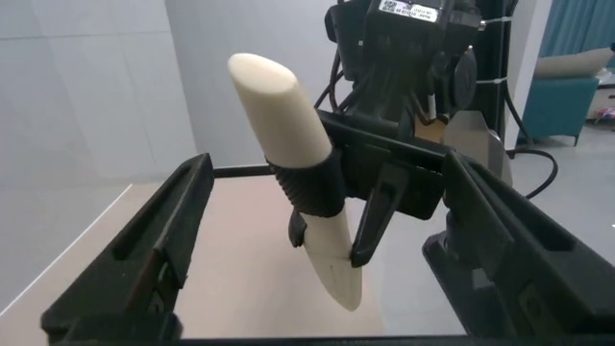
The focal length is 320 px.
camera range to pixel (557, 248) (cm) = 7.8
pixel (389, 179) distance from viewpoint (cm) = 19.9
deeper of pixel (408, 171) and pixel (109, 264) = pixel (408, 171)
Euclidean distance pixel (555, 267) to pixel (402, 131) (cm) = 15.6
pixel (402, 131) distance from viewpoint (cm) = 21.7
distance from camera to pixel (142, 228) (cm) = 8.7
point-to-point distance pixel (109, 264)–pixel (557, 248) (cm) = 11.1
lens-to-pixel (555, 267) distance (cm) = 7.0
